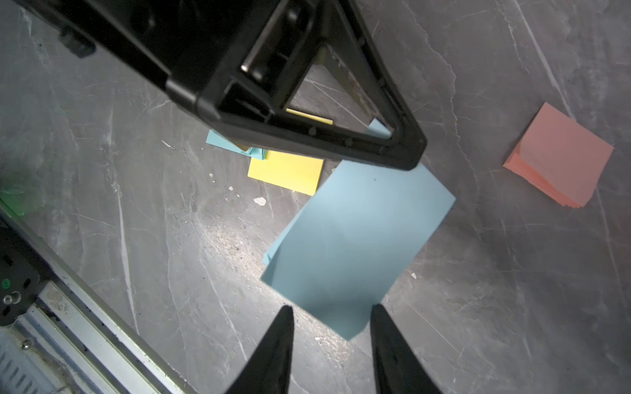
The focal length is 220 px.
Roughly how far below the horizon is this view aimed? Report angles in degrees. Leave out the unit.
82
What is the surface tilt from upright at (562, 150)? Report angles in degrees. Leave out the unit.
84
